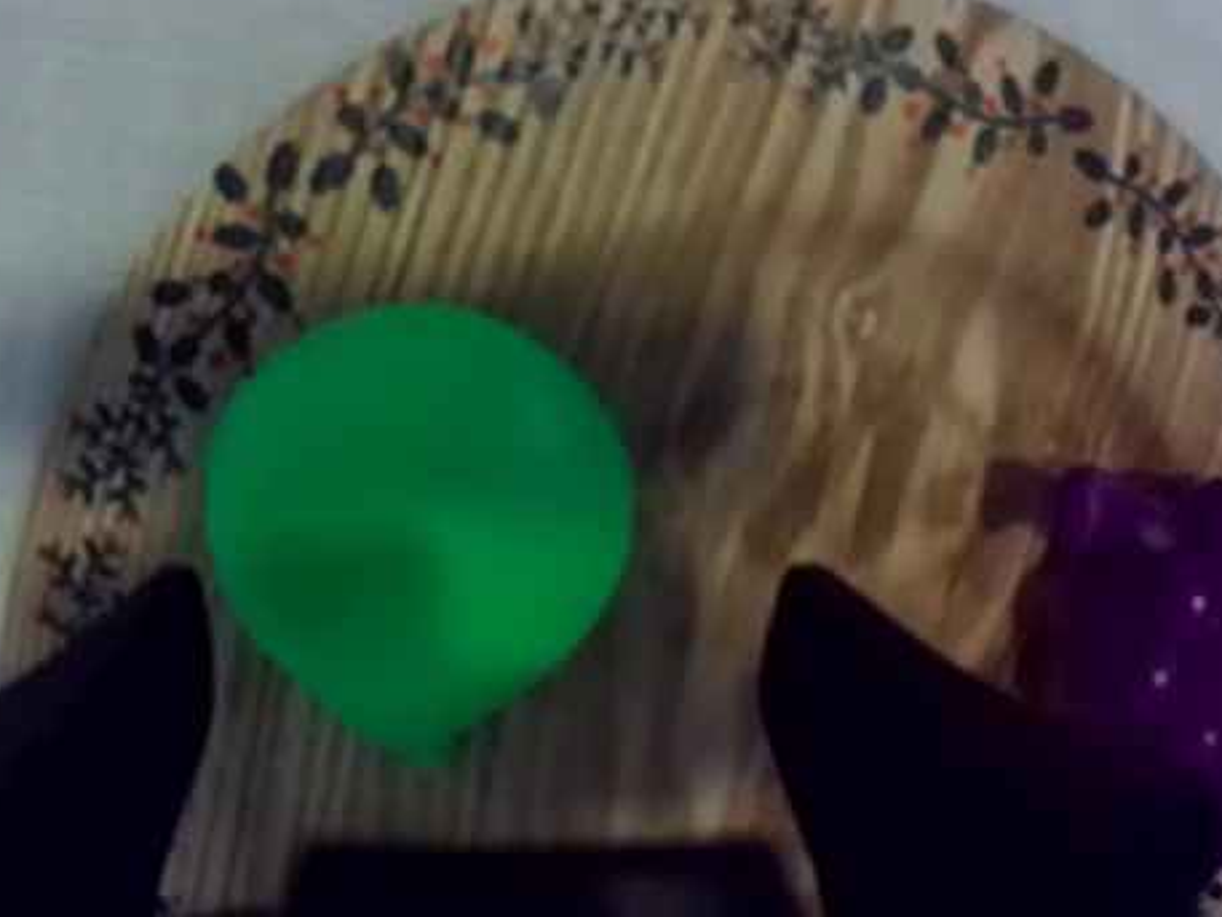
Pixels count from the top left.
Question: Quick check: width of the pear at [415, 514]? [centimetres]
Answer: Around 6.6 centimetres, I'd say.

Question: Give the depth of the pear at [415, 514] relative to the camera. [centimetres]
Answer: Roughly 15.0 centimetres.

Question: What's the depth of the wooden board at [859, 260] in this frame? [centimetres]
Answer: 20.2 centimetres from the camera.

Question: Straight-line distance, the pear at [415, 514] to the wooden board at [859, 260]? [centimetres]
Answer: My estimate is 11.3 centimetres.

